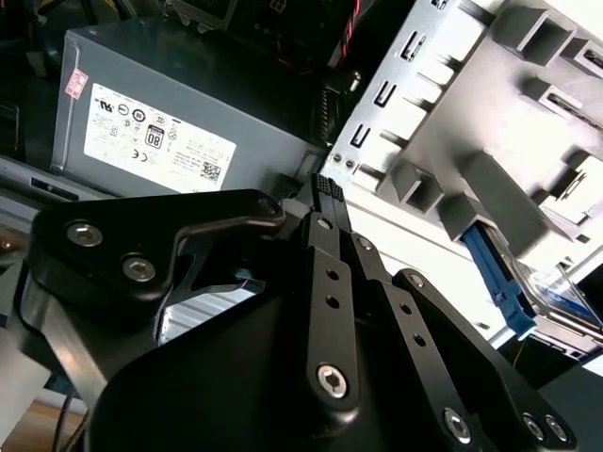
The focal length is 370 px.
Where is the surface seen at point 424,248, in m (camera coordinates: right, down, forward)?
(0.142, 0.027, 0.425)

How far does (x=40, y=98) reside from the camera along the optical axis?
0.30 m

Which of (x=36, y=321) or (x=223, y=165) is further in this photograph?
(x=223, y=165)

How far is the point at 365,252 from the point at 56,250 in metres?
0.09

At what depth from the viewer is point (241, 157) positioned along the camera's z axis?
0.20 meters

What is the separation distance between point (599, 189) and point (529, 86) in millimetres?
129

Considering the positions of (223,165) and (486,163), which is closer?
(223,165)

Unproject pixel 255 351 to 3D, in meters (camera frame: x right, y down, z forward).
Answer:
(-0.009, 0.025, 0.072)

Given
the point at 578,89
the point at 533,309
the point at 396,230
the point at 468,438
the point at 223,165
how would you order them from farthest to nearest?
the point at 396,230
the point at 578,89
the point at 533,309
the point at 223,165
the point at 468,438

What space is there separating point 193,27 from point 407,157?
21.9 cm

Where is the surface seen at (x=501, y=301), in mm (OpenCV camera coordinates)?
(155, 60, 285)

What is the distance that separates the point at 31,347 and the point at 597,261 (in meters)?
0.53

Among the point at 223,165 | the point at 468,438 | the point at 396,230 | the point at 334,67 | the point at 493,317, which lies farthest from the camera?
the point at 493,317

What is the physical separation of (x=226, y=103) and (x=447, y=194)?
0.27 metres

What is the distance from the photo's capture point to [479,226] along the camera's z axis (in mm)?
352

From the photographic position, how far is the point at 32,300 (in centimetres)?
7.2

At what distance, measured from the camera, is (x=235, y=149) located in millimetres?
202

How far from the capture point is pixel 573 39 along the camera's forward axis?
29.1 centimetres

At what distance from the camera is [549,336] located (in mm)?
273

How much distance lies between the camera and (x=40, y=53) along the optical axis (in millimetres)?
314

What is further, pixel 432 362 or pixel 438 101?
pixel 438 101

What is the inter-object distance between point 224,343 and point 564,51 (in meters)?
0.35

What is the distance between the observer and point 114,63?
7.13 inches
